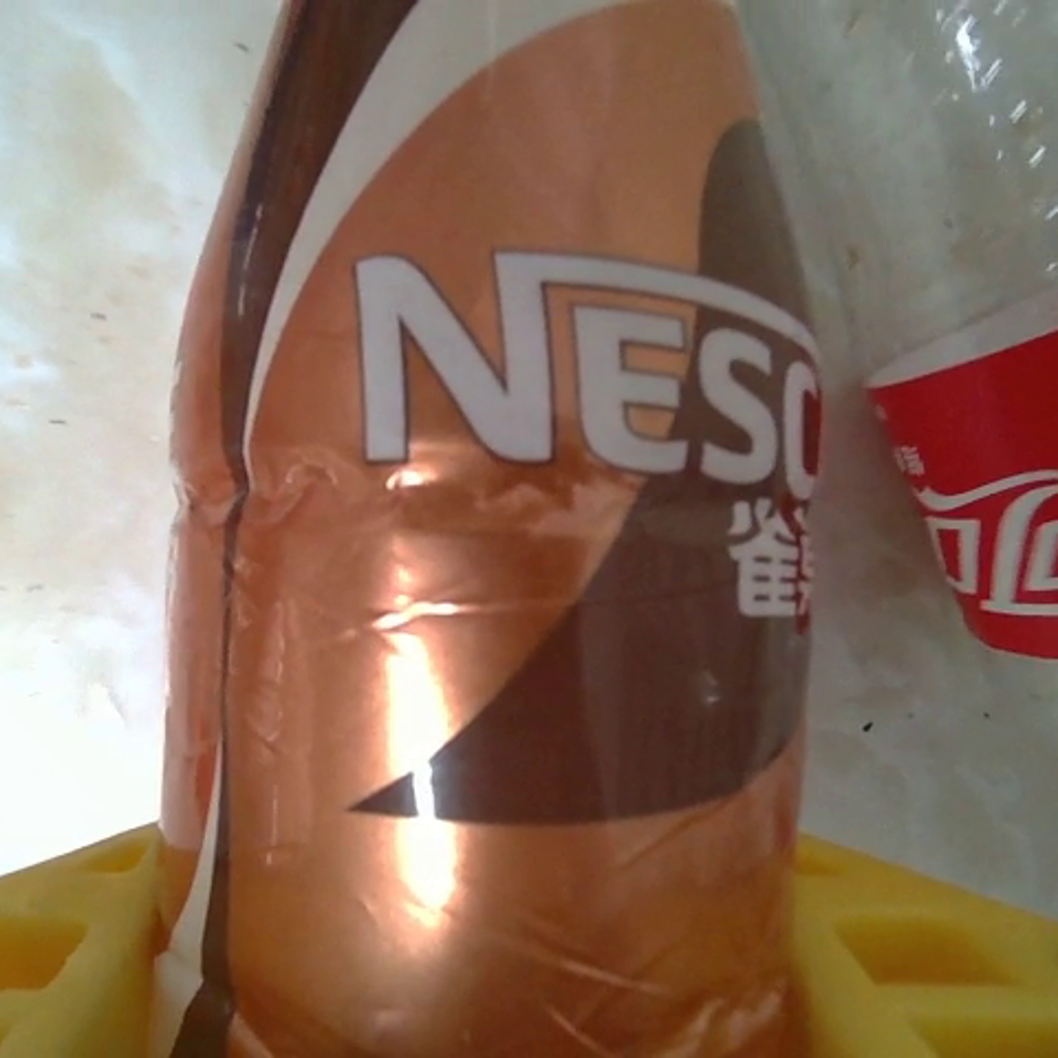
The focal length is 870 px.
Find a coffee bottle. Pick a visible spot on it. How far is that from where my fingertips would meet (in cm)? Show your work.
Where the fingertips would meet: pixel (467, 866), depth: about 9.3 cm
Coffee bottle: pixel (483, 549), depth: about 6.0 cm
Forward = object depth - fingertip depth = 6.0 - 9.3 = -3.3 cm
Right of the fingertips: about 0.1 cm
Down from the fingertips: about -3.5 cm
Straight-line distance = sqrt(forward^2 + right^2 + down^2) = sqrt((-3.3)^2 + 0.1^2 + (-3.5)^2) = 4.8 cm
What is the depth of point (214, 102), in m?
0.150
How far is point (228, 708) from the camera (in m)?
0.064
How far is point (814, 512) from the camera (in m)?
0.161
